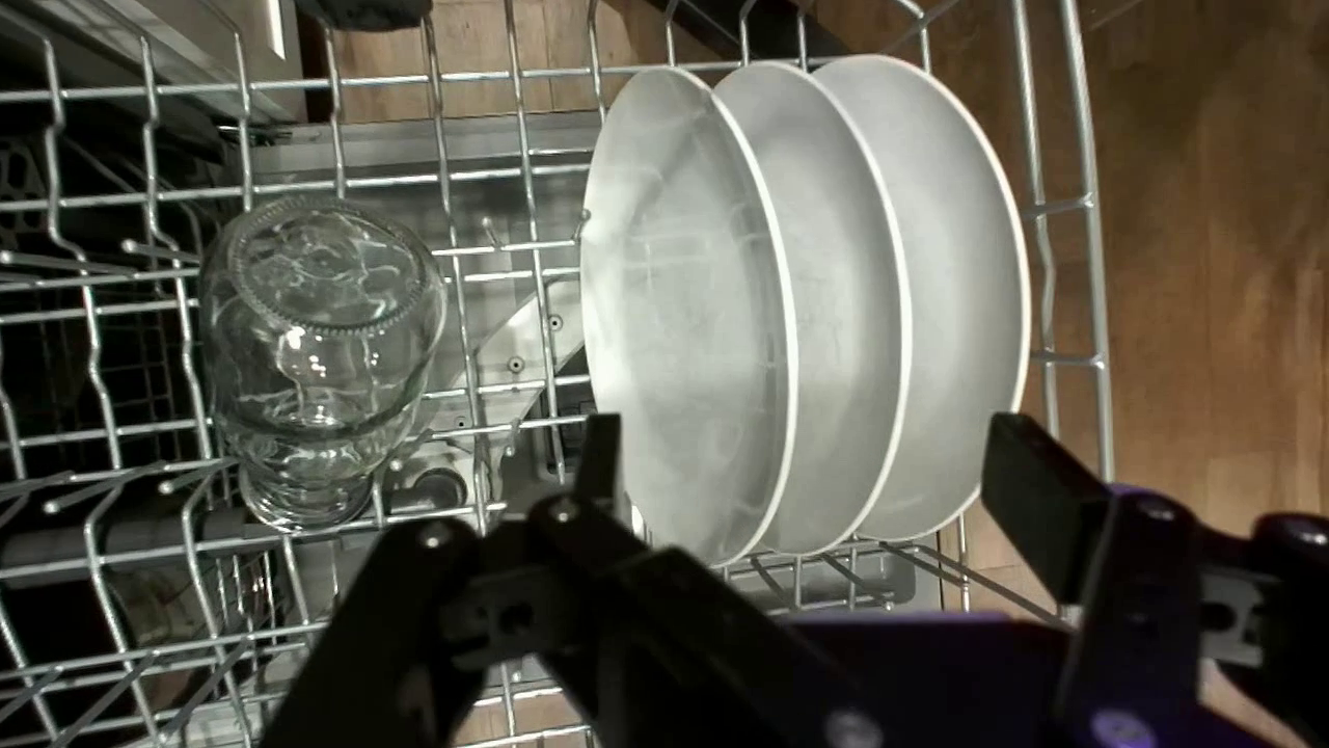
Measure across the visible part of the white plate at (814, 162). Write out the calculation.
Actual size ≈ 16.3 cm
Opposite edges: (799, 69), (847, 536)
Size in pixels = sqrt((847 - 799)^2 + (536 - 69)^2) = 469 px
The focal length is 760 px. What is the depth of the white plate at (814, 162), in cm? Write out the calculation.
Depth = focal length * actual size / size in pixels = 760 * 16.3 / 469 = 26.4 cm
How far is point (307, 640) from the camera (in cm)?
37.7
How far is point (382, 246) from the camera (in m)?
0.265
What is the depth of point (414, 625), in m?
0.092
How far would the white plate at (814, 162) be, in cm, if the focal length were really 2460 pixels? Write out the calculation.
Depth = focal length * actual size / size in pixels = 2460 * 16.3 / 469 = 85.5 cm
